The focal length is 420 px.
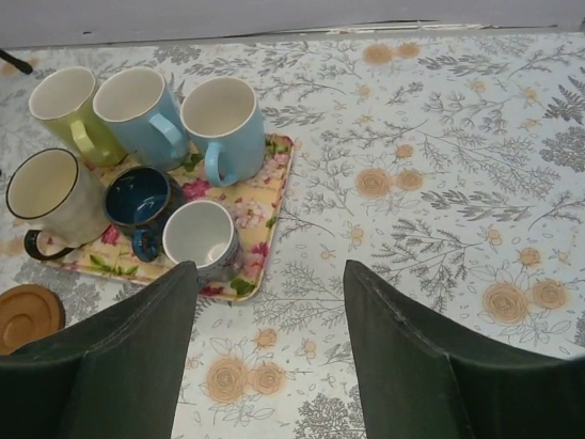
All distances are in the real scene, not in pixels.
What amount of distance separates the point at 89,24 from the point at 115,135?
34.3 cm

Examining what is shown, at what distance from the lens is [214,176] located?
410mm

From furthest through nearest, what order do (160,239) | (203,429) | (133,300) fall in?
(160,239), (203,429), (133,300)

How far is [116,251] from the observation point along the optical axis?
492 mm

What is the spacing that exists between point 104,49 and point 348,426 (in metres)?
0.656

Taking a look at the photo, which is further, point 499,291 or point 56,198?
point 56,198

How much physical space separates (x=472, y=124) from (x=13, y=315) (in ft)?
1.911

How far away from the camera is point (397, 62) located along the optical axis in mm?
562

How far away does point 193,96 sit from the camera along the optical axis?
0.444m

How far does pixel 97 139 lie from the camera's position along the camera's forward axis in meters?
0.482

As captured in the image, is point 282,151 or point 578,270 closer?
point 578,270

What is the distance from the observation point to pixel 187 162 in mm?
532

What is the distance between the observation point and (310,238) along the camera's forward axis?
1.532ft

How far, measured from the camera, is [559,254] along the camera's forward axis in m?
0.421

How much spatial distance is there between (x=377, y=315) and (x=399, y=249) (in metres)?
0.359

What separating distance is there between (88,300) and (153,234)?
12.1 centimetres

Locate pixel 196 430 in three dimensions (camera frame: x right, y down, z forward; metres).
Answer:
(-0.091, 0.202, 0.396)

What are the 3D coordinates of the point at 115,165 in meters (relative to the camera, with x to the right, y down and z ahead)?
(-0.234, -0.072, 0.544)

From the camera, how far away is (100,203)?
480 millimetres

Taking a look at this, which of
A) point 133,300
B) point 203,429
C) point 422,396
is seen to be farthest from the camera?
point 203,429

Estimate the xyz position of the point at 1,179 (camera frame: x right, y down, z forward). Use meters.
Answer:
(-0.417, -0.056, 0.577)

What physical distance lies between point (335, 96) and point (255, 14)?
19.6 centimetres

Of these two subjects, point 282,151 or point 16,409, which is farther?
point 282,151
